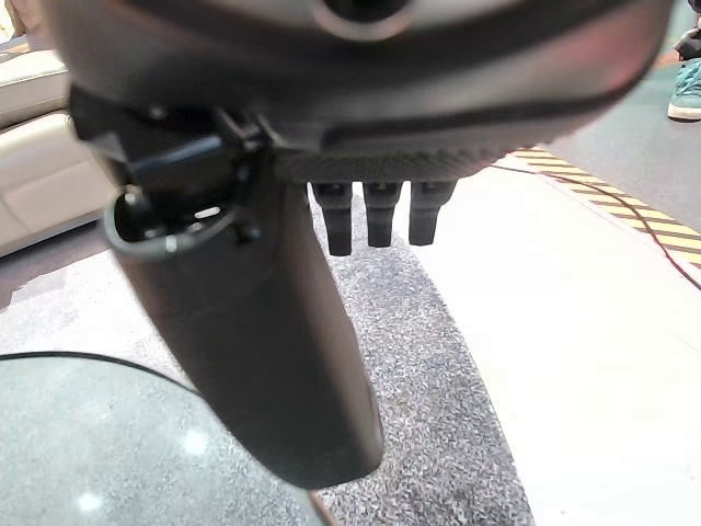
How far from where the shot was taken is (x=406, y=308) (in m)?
0.53

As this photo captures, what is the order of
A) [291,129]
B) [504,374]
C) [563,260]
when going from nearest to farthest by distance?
[291,129] → [504,374] → [563,260]

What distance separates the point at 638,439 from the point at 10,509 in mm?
743

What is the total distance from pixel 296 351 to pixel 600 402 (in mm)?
434

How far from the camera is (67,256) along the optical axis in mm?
856

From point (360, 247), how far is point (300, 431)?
593 millimetres

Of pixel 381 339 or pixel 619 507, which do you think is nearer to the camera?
pixel 619 507

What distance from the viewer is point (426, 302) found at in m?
0.52

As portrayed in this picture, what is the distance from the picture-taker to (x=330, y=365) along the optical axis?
8.4cm

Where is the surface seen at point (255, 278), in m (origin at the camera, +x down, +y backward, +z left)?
(0.001, -0.063, 0.018)

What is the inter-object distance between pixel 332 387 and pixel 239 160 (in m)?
0.06

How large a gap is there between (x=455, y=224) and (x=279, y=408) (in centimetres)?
64.6

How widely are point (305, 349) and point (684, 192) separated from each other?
0.86m

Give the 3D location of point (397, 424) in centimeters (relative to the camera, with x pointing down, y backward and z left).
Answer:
(17.7, -38.9, -5.6)

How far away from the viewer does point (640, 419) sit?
0.35m

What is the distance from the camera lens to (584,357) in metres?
0.41

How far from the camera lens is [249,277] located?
0.06 m

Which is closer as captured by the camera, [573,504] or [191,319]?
[191,319]

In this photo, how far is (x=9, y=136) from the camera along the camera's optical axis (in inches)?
28.46

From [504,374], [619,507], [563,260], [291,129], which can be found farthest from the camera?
[563,260]

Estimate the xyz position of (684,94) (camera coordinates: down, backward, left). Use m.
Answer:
(-0.446, -0.796, -0.830)

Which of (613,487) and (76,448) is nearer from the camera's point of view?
(613,487)

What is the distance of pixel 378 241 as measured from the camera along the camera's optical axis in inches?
5.15
